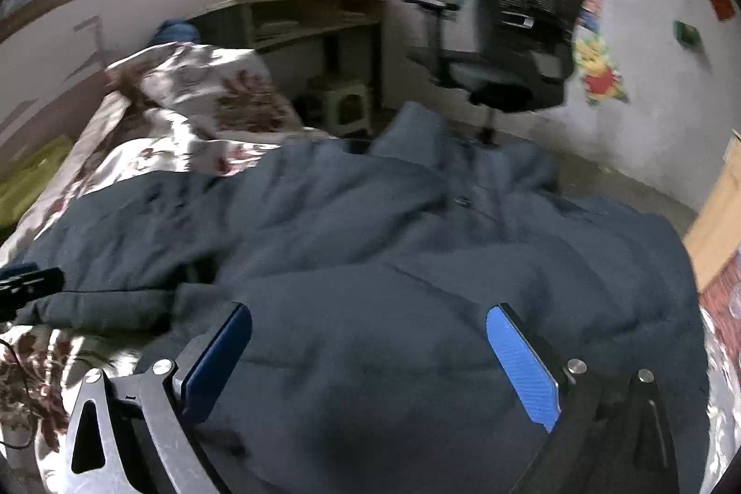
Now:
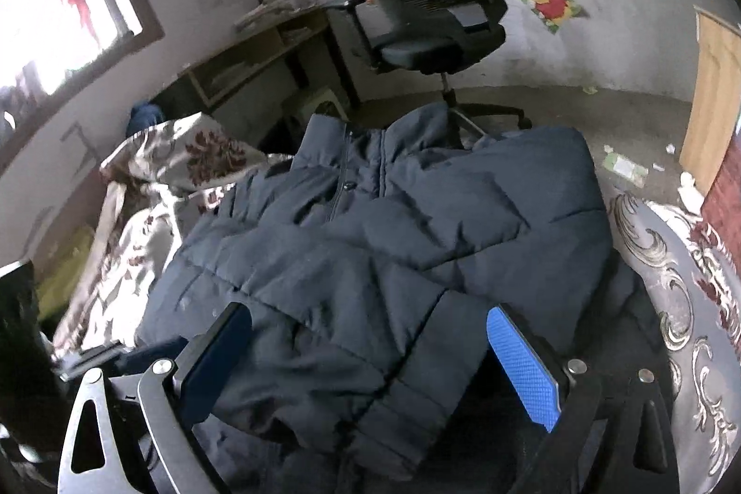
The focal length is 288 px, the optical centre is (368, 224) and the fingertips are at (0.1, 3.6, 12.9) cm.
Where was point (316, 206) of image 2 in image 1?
[428, 214]
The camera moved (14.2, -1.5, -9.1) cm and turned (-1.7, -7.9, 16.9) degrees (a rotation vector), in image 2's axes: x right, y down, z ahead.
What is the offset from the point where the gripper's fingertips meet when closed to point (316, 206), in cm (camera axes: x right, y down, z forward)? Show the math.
Same point in image 1: (428, 214)
Lens distortion: small
Corrected for the turn = (428, 214) rotated by (1.7, 7.9, -16.9) degrees = (463, 181)
Parallax in x = 463 − 316 = 147 px
Pixels from centre = 463 − 368 = 95 px
Depth = (focal length × move right − pixels from centre × move ahead) / parallax = (288 × 14.2 − 95 × (-9.1)) / 147 = (4089.6 − (-864.5)) / 147 = 4954.1 / 147 = 33.7 cm
Right of the camera = (x − centre x) × depth / focal length = (316 − 368) × 33.7 / 288 = -6.1 cm
Down from the camera = (y − centre y) × depth / focal length = (206 − 224) × 33.7 / 288 = -2.1 cm
From the fingertips = (right, down, depth) − fingertips = (-6.1, -2.1, 33.7) − (0.1, 3.6, 12.9) = (-6.2, -5.7, 20.8) cm
Is that point where the fingertips would close? no
